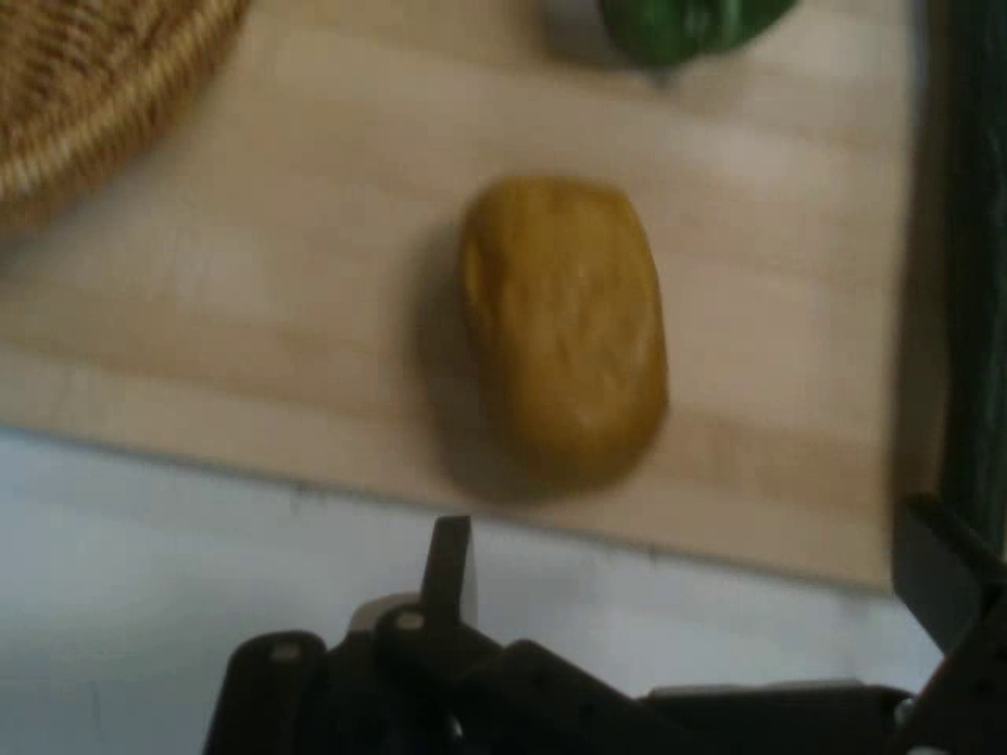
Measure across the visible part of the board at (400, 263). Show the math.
Actual size ≈ 27.9 cm
Endpoints: (37, 241), (899, 294)
Apparent size = √((899 − 37)² + (294 − 241)²) = 864 px
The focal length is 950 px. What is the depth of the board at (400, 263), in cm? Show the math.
Depth = focal length × actual size / apparent size = 950 × 27.9 / 864 = 30.7 cm
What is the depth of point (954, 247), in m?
0.316
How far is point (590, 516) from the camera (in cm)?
29.9
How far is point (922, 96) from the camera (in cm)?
33.5
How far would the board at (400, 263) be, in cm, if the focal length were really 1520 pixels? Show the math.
Depth = focal length × actual size / apparent size = 1520 × 27.9 / 864 = 49.1 cm
